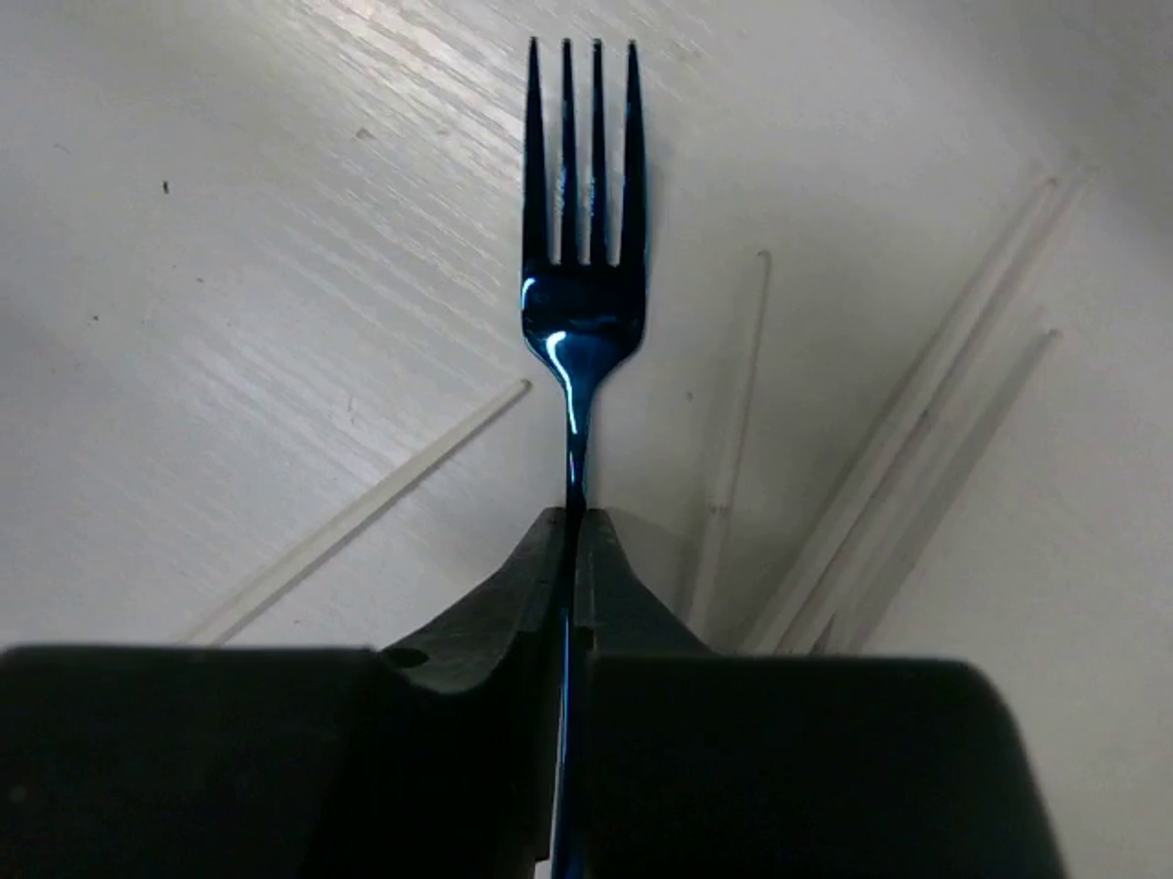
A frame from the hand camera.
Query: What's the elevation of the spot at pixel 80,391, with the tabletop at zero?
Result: 0.0 centimeters
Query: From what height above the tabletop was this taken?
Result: 14.0 centimeters
